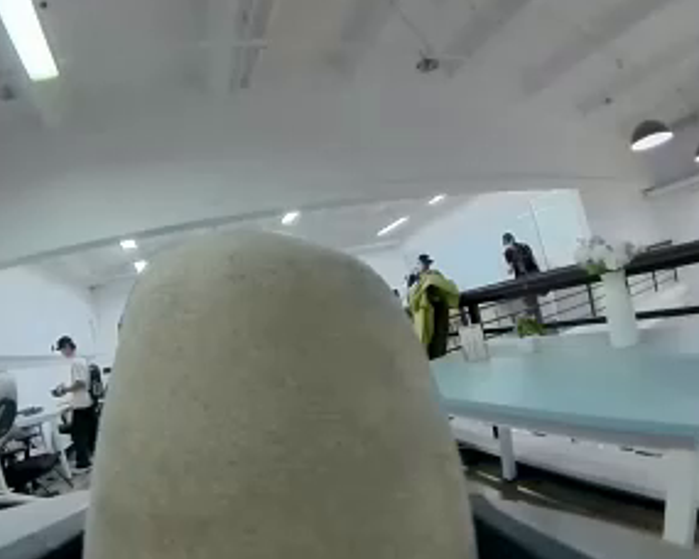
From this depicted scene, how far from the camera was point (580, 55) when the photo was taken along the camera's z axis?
3722 mm

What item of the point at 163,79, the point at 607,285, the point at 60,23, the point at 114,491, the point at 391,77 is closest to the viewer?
the point at 114,491

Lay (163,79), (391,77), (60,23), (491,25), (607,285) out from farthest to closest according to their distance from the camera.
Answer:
1. (391,77)
2. (491,25)
3. (163,79)
4. (60,23)
5. (607,285)

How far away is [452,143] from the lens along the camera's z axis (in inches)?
164.66

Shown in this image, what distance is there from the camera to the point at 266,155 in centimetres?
333.0

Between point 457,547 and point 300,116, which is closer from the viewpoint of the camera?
point 457,547

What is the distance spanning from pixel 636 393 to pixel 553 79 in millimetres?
4846

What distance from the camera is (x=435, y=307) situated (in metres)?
2.148

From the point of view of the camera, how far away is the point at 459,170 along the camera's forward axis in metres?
4.190

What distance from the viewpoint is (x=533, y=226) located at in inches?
235.37

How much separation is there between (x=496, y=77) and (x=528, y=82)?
1.702 ft

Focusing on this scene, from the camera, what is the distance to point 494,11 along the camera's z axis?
3.175 m

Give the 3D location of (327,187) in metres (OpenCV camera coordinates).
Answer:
(-0.201, -0.883, 3.523)

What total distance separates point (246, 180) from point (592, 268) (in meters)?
2.851

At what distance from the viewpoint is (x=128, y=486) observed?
0.062m

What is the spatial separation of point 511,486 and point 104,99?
4.218 m

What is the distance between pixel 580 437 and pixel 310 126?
3503 millimetres

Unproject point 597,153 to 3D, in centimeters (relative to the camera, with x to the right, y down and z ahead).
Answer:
(372.4, -193.6, 506.9)

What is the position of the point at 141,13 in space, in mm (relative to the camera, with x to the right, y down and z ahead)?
(-1407, -1948, 2123)

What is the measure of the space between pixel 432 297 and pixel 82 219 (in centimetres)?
278.2

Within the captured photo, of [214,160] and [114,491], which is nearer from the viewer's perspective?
[114,491]

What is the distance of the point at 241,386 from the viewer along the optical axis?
0.240 feet

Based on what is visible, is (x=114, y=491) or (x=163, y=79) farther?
(x=163, y=79)
